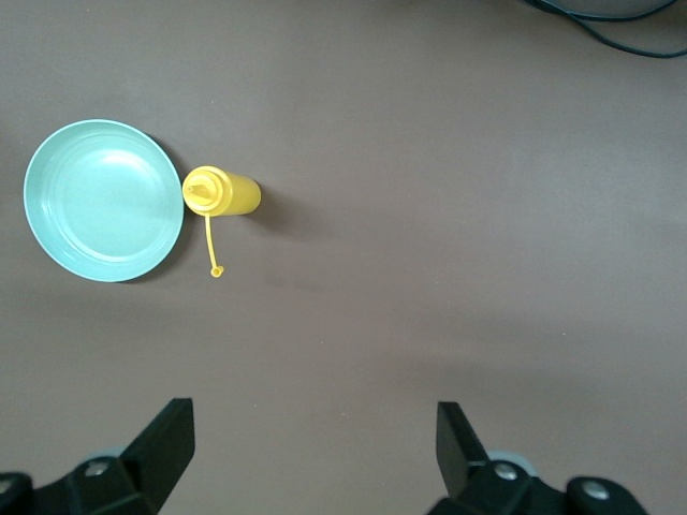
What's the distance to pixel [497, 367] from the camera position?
54.8 centimetres.

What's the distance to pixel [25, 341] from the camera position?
56.2 centimetres.

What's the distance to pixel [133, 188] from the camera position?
52.4 centimetres.

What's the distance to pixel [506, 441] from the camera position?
56.2 centimetres.

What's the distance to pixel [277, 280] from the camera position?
53.9 centimetres.

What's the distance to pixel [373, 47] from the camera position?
49.9 centimetres.

